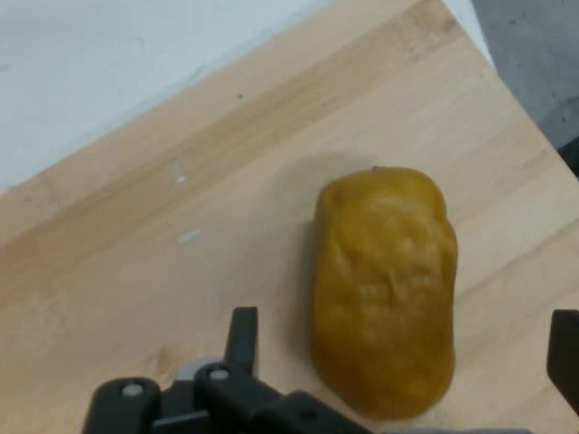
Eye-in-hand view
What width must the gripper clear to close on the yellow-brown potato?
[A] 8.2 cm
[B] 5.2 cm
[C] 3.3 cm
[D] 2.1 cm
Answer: [B] 5.2 cm
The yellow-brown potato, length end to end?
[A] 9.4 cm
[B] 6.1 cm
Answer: [A] 9.4 cm
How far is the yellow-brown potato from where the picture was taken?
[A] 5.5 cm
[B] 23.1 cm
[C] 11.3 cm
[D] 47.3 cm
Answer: [B] 23.1 cm
